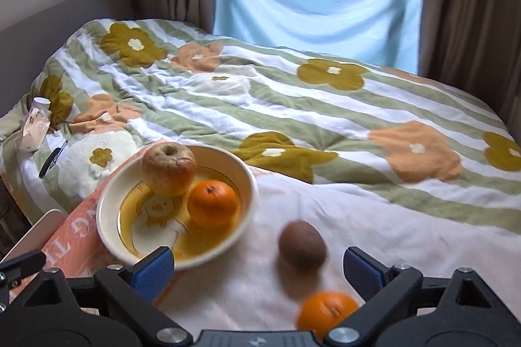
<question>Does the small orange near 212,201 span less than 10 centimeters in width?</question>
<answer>Yes.</answer>
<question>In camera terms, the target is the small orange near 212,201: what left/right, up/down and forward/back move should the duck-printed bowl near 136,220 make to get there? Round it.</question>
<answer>Right 10 centimeters, up 3 centimeters, back 3 centimeters.</answer>
